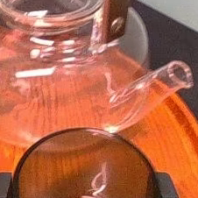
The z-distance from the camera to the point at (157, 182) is 17.1 cm.
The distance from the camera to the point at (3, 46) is 22.3 cm.
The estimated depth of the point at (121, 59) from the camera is 22.6 cm.
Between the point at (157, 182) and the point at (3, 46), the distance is 12.9 cm.
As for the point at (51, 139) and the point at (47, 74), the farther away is the point at (47, 74).
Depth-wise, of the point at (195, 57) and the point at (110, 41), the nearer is the point at (110, 41).
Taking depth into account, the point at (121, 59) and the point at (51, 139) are 7.5 cm apart.
